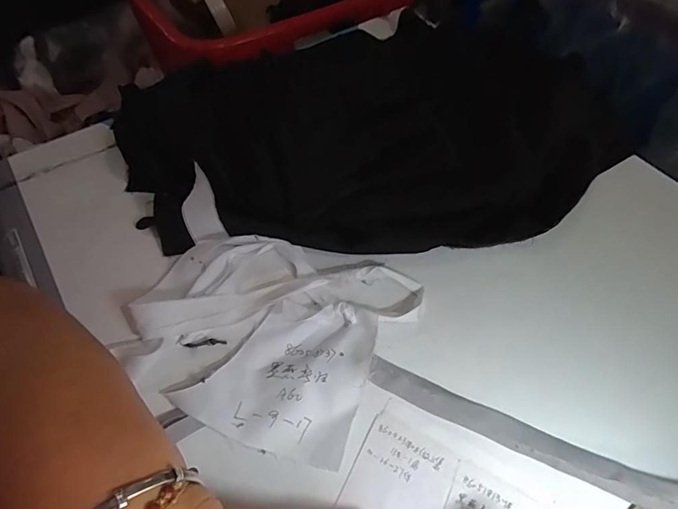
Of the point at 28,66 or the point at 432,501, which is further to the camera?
the point at 28,66

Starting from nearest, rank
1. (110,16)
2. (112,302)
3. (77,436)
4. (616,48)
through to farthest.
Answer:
1. (77,436)
2. (112,302)
3. (616,48)
4. (110,16)

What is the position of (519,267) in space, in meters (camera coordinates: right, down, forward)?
(0.144, 0.010, 0.326)

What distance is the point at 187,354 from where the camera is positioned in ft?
0.932

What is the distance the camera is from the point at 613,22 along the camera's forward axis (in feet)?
1.590

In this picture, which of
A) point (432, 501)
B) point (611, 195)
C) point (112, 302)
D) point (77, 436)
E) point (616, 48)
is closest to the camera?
point (77, 436)

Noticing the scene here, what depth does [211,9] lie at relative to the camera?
702 mm

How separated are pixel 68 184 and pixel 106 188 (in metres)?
0.038

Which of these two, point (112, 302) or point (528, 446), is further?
point (112, 302)

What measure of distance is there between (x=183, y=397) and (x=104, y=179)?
0.729ft

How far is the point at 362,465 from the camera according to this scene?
0.819ft

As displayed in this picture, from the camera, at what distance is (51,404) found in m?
0.202

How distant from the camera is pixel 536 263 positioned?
1.073 feet

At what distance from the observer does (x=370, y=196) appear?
1.034 ft

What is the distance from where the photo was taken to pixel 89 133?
391mm

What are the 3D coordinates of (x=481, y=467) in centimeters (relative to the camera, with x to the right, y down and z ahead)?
(8.7, 13.1, 25.0)

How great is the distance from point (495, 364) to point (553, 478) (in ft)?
0.247

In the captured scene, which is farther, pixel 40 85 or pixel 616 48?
pixel 40 85

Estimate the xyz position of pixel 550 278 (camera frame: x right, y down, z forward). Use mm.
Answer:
(168, 19, 324)

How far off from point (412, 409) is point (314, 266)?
12.9 centimetres

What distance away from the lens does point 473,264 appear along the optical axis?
32.5 centimetres

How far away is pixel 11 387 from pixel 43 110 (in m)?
1.007

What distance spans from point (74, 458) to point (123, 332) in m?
0.120
